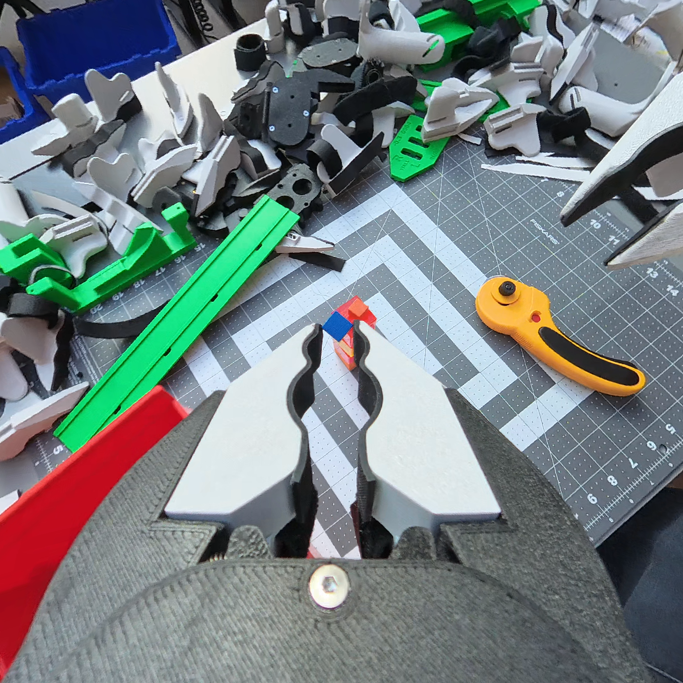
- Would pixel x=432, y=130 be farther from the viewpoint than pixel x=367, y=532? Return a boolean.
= True
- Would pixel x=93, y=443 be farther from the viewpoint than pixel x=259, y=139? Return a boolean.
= False
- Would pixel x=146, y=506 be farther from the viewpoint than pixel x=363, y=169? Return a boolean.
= False
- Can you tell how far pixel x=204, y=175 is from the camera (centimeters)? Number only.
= 36.3
